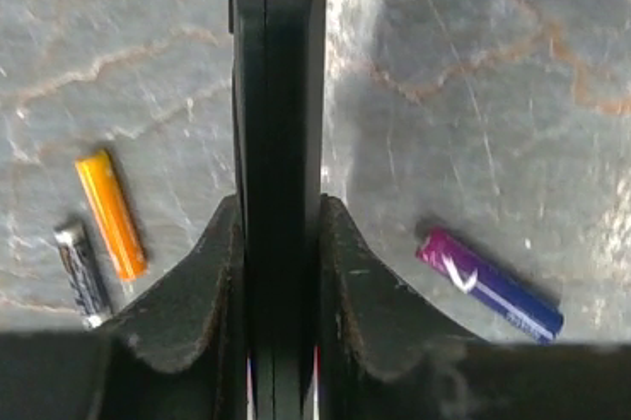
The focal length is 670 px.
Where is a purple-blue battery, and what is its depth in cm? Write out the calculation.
Pixel: (492, 280)
Opposite edges: (423, 240), (556, 332)
Span in the image = sqrt((556 - 423)^2 + (332 - 240)^2) = 162 px
Real span ≈ 4.3 cm
Depth = focal length * real span / span in the image = 670 * 4.3 / 162 = 17.8 cm
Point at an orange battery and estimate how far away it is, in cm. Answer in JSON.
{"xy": [111, 214], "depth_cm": 21.3}
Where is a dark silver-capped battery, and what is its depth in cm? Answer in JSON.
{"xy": [82, 268], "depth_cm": 22.8}
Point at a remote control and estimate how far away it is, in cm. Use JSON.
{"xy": [278, 111], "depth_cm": 9.1}
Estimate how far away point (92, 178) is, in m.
0.209
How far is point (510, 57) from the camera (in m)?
0.166
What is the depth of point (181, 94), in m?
0.199
